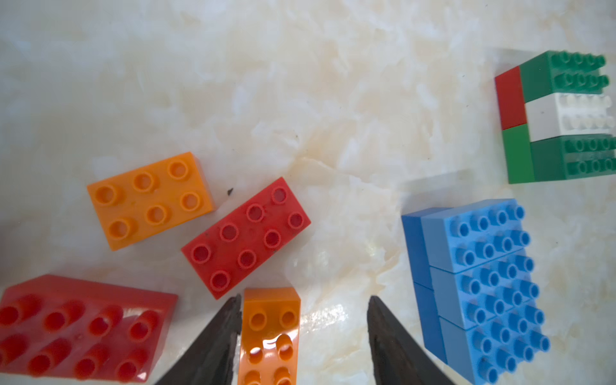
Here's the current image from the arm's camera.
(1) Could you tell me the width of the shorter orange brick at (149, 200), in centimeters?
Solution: Roughly 3.1 cm.
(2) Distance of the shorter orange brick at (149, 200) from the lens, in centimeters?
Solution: Roughly 10.6 cm.
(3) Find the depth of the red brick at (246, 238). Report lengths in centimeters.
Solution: Roughly 11.7 cm.
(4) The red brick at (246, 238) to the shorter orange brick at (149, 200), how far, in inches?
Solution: Roughly 2.0 in.
